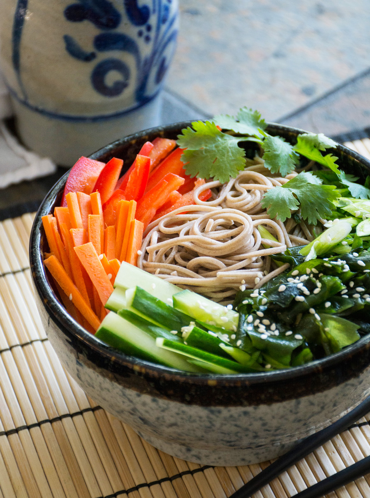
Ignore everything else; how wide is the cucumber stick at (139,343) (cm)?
1.0
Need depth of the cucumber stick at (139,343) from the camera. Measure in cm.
28.1
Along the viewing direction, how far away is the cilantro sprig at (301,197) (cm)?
33.5
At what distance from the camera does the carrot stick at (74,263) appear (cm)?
31.6
